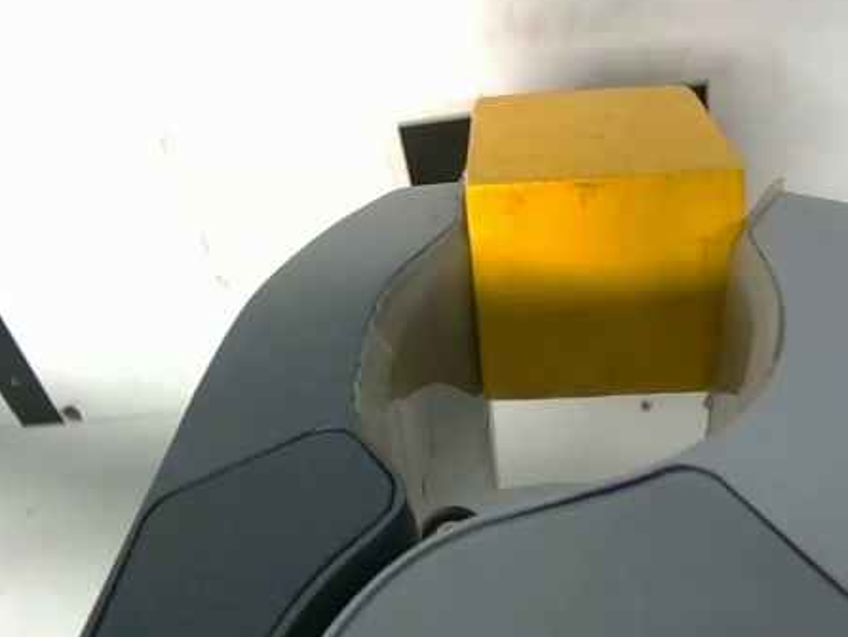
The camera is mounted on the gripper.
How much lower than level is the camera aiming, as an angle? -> approx. 54 deg
